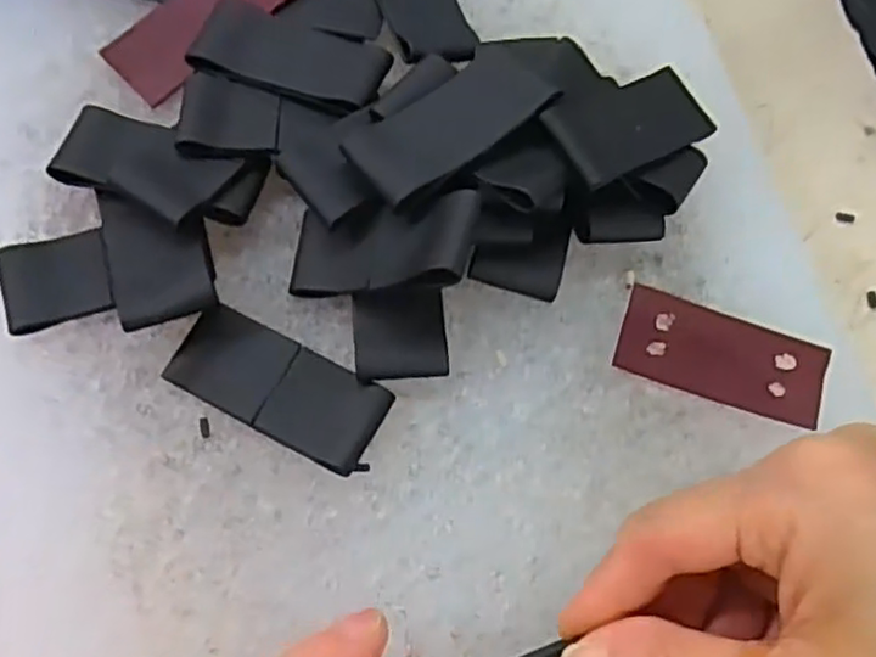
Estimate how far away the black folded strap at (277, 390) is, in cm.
23.1
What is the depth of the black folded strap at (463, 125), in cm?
23.3
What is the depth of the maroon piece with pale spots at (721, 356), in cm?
23.9
